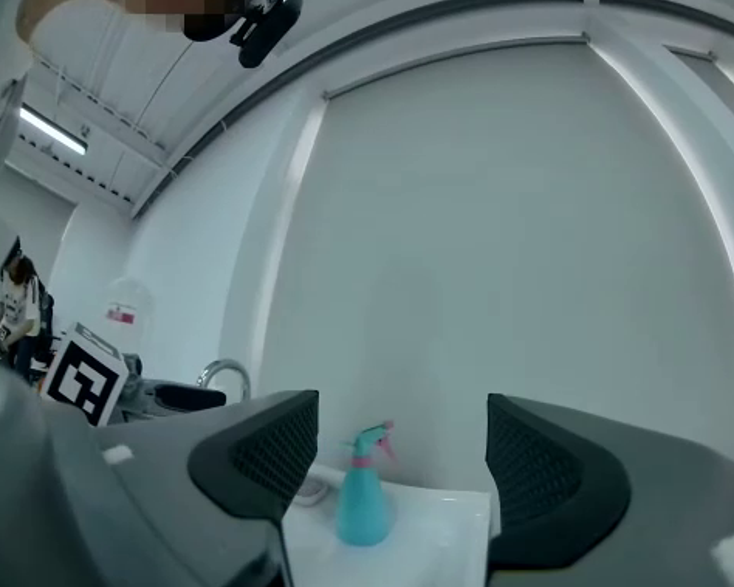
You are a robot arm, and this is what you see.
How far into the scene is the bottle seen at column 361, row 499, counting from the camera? Looks like 11.7 in.
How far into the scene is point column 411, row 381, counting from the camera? Looks like 21.3 in.
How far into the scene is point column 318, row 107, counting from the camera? Looks like 45.5 in.
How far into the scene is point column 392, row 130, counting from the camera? Looks like 33.1 in.
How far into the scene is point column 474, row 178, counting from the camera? Looks like 23.8 in.
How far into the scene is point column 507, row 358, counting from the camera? Looks like 17.7 in.
